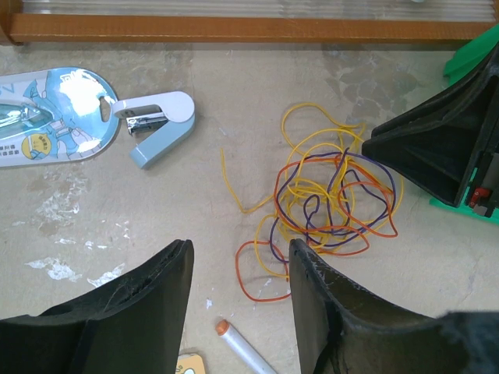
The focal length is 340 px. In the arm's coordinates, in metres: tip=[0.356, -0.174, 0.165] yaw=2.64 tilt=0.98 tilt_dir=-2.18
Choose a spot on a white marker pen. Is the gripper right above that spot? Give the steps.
White marker pen: at (226, 330)
Where the gripper would land: (219, 241)
Error right in the picture ~ 0.006 m
Error up in the picture ~ -0.074 m
Picture right, in the arm's axes = (cos(yaw), sin(yaw)) = (cos(2.64), sin(2.64)) = (-0.877, 0.481)
Picture up, in the arm's axes = (-sin(yaw), cos(yaw)) = (-0.481, -0.877)
Move = error right * picture right + error up * picture up = 0.006 * (-0.877, 0.481) + (-0.074) * (-0.481, -0.877) = (0.030, 0.068) m
Goal = tip + move = (0.356, -0.174) + (0.030, 0.068) = (0.386, -0.106) m
Length of the move = sqrt(0.030**2 + 0.068**2) = 0.074 m
Lined up (within 0.02 m)? 0.074 >= 0.02, so no
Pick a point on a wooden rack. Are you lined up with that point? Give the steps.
Wooden rack: at (17, 27)
Where the gripper would land: (219, 241)
Error right in the picture ~ -0.163 m
Error up in the picture ~ 0.164 m
Picture right, in the arm's axes = (cos(yaw), sin(yaw)) = (cos(2.64), sin(2.64)) = (-0.877, 0.481)
Picture up, in the arm's axes = (-sin(yaw), cos(yaw)) = (-0.481, -0.877)
Move = error right * picture right + error up * picture up = -0.163 * (-0.877, 0.481) + 0.164 * (-0.481, -0.877) = (0.064, -0.222) m
Goal = tip + move = (0.356, -0.174) + (0.064, -0.222) = (0.420, -0.396) m
Length of the move = sqrt(0.064**2 + (-0.222)**2) = 0.231 m
Lined up (within 0.02 m)? 0.231 >= 0.02, so no
